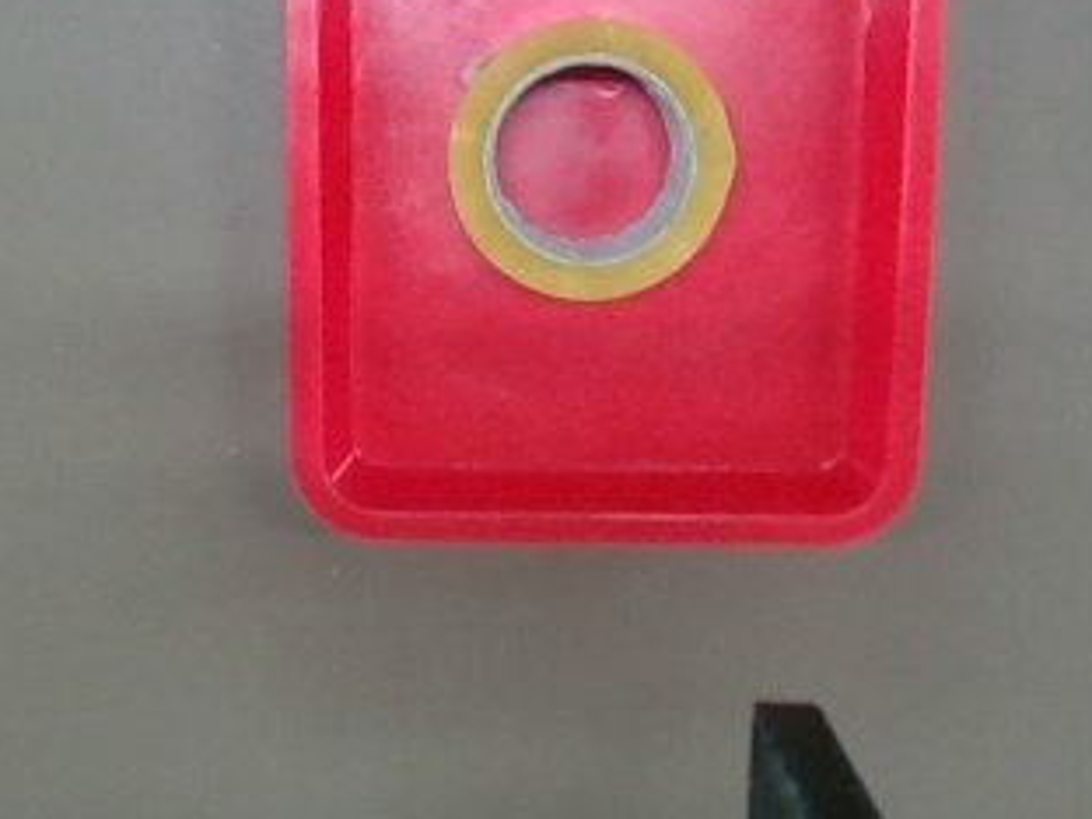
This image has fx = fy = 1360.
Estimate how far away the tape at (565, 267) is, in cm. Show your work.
True size ≈ 11.2 cm
Opposite edges: (449, 159), (733, 159)
Size in the image = 733 − 449 = 284 px
Depth = focal length × true size / size in the image = 1360 × 11.2 / 284 = 53.6 cm
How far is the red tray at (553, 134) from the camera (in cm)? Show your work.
True size ≈ 26.3 cm
Opposite edges: (288, 134), (936, 134)
Size in the image = 936 − 288 = 648 px
Depth = focal length × true size / size in the image = 1360 × 26.3 / 648 = 55.2 cm
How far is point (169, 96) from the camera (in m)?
0.58
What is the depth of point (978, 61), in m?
0.57
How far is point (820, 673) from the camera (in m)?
0.61
